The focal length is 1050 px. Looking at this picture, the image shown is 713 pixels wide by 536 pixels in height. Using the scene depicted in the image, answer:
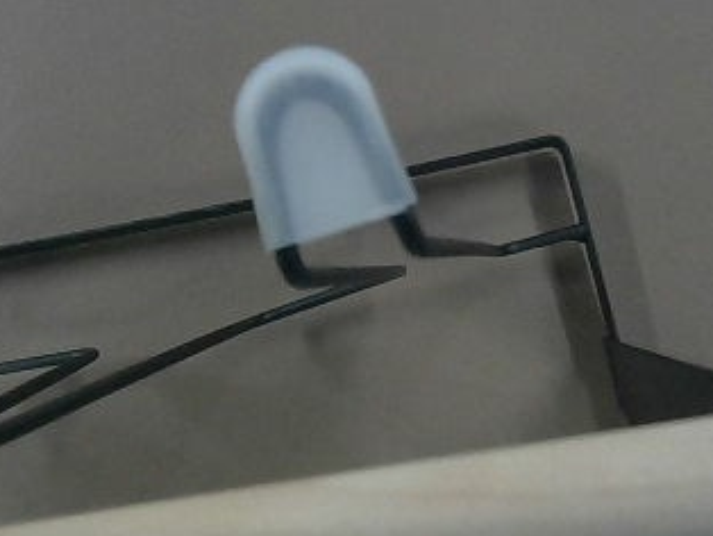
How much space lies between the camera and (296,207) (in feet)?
0.457

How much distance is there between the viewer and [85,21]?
1.030ft

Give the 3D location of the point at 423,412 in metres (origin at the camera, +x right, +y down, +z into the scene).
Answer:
(0.019, 0.040, 0.294)

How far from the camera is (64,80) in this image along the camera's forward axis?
12.35 inches

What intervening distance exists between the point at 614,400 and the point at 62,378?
0.514 ft

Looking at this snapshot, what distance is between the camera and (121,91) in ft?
1.022

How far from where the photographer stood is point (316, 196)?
0.139m

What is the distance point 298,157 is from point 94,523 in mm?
52

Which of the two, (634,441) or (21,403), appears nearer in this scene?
(634,441)

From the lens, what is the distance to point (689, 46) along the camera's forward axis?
0.292 m

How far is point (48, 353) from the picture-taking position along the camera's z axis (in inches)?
12.20

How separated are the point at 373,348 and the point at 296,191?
16.2cm

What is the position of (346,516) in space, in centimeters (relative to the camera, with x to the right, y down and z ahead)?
(-0.1, 2.7, 11.5)

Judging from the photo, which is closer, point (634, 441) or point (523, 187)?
point (634, 441)

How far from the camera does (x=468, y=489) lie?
114 mm

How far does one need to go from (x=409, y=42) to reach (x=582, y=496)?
210 millimetres

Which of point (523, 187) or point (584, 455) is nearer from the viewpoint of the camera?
point (584, 455)

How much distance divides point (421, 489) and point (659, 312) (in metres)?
0.190

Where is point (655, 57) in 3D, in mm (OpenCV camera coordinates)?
(84, -59, 293)

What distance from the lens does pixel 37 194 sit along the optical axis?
1.027ft

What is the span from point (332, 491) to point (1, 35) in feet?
0.799
